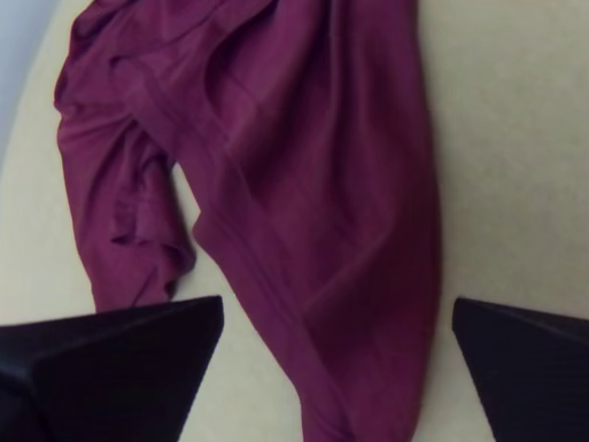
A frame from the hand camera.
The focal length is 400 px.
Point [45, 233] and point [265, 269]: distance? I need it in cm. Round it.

27

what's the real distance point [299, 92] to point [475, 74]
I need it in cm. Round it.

9

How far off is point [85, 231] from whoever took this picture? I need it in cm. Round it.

28

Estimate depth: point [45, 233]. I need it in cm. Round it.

33

